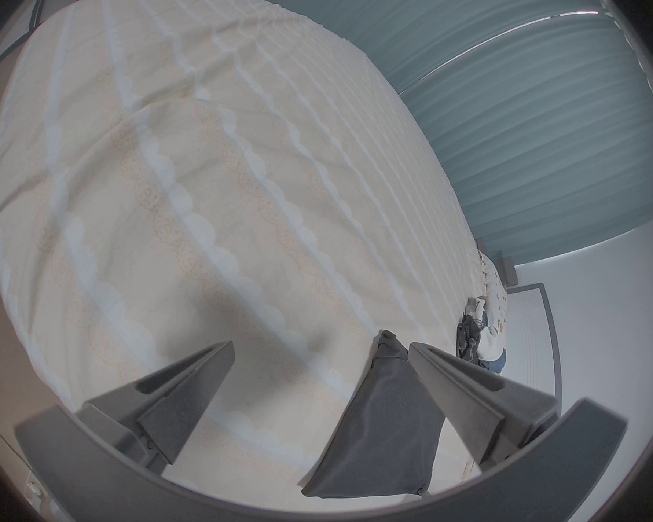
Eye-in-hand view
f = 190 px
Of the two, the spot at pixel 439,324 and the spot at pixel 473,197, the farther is the spot at pixel 473,197.
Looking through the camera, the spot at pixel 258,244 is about 148 millimetres away.
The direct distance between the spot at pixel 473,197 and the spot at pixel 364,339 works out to 1616 millimetres.
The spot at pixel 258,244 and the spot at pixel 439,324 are 400 millimetres apart.
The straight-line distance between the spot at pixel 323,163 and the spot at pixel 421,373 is 234 millimetres.
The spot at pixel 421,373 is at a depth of 79 millimetres.
